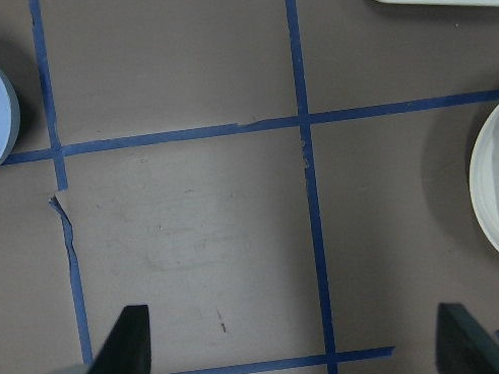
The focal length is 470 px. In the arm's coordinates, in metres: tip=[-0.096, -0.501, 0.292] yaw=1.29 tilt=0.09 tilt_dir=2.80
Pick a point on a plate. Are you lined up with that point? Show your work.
Plate: at (490, 168)
Going straight down, the gripper lands at: (266, 200)
Gap right in the image ~ 0.212 m
Gap up in the image ~ 0.028 m
Image right, in the arm's axes = (cos(yaw), sin(yaw)) = (cos(1.29), sin(1.29)) = (0.277, 0.961)
Image up, in the arm's axes = (-sin(yaw), cos(yaw)) = (-0.961, 0.277)
Move = gap right * image right + gap up * image up = 0.212 * (0.277, 0.961) + 0.028 * (-0.961, 0.277) = (0.032, 0.211) m
Target = tip + move = (-0.096, -0.501) + (0.032, 0.211) = (-0.064, -0.290) m
Distance to move = sqrt(0.032**2 + 0.211**2) = 0.213 m
Lined up (within 0.02 m)? 0.213 >= 0.02, so no
